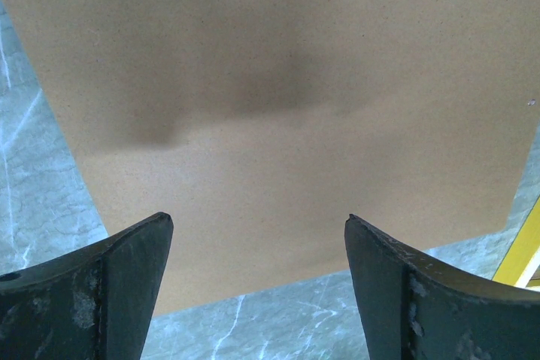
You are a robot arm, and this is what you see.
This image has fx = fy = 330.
measured depth of the board at column 290, row 126: 0.196 m.
the board at column 290, row 126 L-R distance from jaws: 0.018 m right.
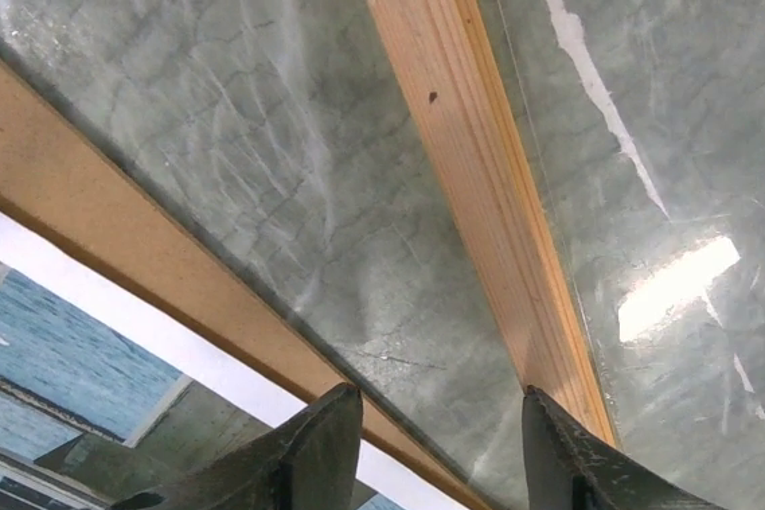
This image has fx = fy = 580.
measured depth of the brown board at column 70, row 189: 0.133 m.
the brown board at column 70, row 189 L-R distance from jaws: 0.085 m left.
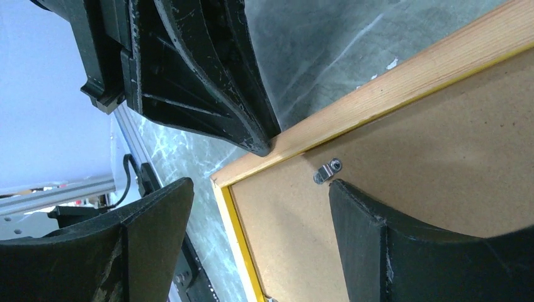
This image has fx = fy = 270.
measured depth of the small metal clip at column 328, row 170: 0.156 m.
the small metal clip at column 328, row 170 L-R distance from jaws: 0.038 m right.
